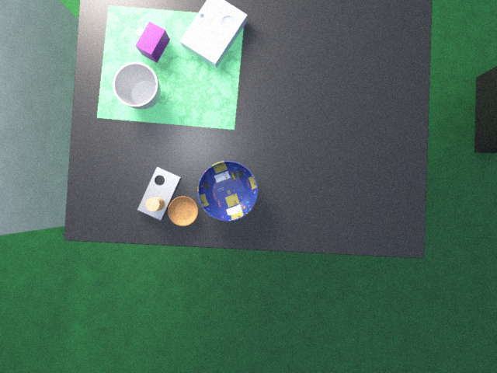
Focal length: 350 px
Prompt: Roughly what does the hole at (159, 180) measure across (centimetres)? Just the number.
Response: 3.2

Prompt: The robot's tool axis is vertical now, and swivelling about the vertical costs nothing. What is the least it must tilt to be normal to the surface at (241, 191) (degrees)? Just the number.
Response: 2

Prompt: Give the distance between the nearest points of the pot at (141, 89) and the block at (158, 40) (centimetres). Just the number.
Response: 4.3

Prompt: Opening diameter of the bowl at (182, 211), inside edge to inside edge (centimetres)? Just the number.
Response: 8.6

